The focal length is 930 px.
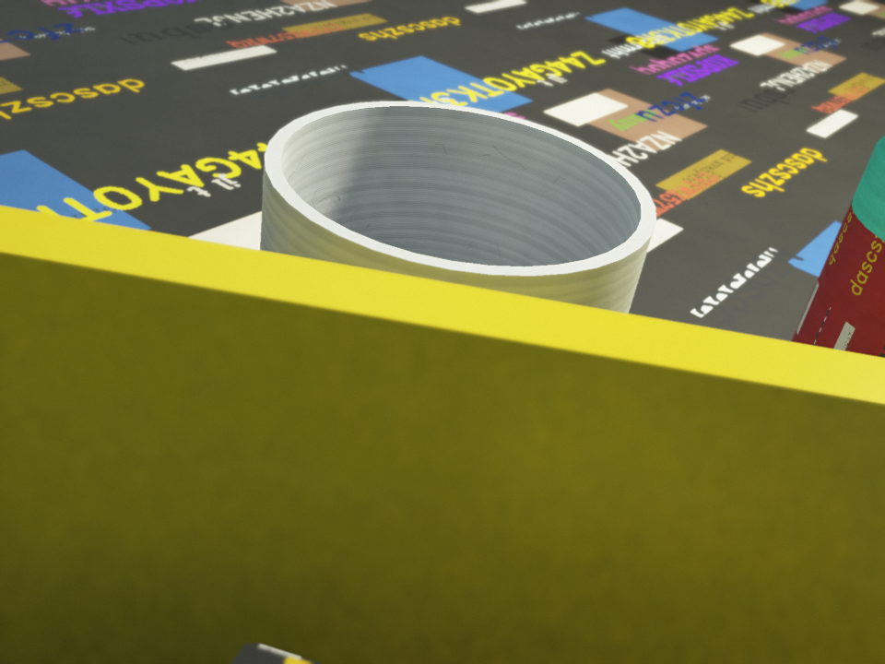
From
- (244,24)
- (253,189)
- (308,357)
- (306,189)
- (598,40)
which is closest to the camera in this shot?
(308,357)

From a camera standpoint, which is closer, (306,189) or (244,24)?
(306,189)

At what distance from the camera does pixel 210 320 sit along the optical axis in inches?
4.42

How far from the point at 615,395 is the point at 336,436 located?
0.118 feet

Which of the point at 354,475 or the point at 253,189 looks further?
the point at 253,189

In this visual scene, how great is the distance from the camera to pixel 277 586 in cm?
13.7

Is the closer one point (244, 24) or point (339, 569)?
point (339, 569)

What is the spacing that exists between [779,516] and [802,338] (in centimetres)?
14.2

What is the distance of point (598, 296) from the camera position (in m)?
0.169

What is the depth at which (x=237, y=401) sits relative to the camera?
11.9 centimetres

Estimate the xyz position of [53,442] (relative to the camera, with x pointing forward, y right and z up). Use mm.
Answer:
(125, -52, -15)

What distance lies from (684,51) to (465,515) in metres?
0.638

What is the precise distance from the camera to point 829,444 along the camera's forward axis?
0.115 metres

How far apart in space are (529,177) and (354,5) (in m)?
0.487

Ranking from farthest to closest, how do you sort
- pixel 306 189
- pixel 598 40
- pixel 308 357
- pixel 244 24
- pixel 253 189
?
pixel 598 40 → pixel 244 24 → pixel 253 189 → pixel 306 189 → pixel 308 357

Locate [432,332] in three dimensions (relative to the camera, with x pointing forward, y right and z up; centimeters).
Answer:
(11.1, -0.1, 0.0)

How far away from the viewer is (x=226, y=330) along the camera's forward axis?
113 mm

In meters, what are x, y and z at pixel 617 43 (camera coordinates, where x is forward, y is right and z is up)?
(0.682, 0.127, 0.210)

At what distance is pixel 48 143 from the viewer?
16.03 inches

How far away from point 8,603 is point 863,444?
125mm

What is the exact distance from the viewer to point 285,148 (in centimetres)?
18.9

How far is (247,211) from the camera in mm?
382

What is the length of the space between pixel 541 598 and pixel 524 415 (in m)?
0.033
